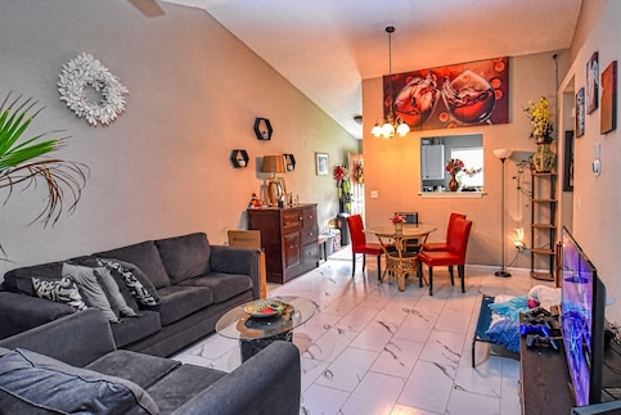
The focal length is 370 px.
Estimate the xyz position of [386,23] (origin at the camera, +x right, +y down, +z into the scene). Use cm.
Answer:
(90, -216, 430)

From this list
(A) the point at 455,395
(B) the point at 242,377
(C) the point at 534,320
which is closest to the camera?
(B) the point at 242,377

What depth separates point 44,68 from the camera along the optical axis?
313 centimetres

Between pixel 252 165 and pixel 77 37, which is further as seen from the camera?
pixel 252 165

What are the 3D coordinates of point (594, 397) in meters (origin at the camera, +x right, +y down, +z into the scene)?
(0.85, 0.57, 1.05)

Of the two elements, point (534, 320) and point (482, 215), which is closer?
point (534, 320)

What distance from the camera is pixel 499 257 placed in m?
5.13

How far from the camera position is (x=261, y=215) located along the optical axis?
5.16 m

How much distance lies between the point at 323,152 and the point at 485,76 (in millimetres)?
3217

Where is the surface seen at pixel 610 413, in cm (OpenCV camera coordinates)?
(74, 51, 87)

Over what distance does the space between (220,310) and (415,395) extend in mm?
1917

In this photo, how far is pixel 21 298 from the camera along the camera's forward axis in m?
2.61

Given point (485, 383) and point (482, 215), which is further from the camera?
point (482, 215)

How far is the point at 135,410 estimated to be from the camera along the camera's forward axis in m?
1.17

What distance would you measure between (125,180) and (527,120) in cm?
494

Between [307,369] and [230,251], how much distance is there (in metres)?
1.70

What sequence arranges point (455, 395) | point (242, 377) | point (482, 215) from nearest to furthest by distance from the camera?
point (242, 377) → point (455, 395) → point (482, 215)

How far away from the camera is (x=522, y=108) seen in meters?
4.82

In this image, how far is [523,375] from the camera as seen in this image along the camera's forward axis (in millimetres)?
1549

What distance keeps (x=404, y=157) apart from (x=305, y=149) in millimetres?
1816

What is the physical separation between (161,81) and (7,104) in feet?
4.71

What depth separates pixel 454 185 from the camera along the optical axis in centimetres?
541

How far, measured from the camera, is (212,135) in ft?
15.5
